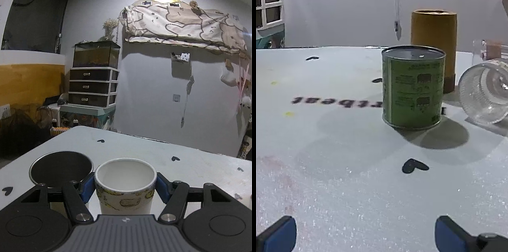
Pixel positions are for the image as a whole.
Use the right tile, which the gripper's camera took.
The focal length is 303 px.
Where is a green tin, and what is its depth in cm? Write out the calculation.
Position in the image: (413, 92)
Edge pixels: (382, 88), (443, 88)
Apparent span = 443 - 382 = 61 px
Physical span: about 6.9 cm
Distance = focal length * physical span / apparent span = 303 * 6.9 / 61 = 34.3 cm
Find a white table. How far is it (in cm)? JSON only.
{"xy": [341, 181], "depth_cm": 26.0}
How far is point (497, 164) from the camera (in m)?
0.274
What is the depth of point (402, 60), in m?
0.305
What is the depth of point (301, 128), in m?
0.351
